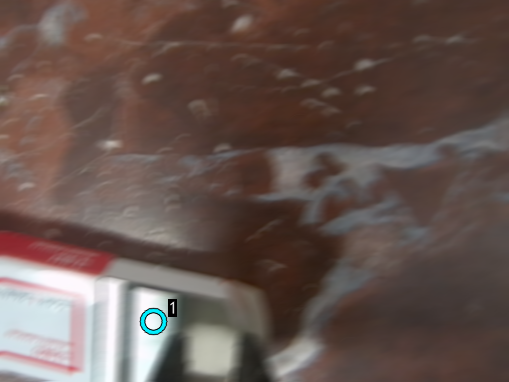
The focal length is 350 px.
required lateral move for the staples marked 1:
left
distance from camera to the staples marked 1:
10 centimeters
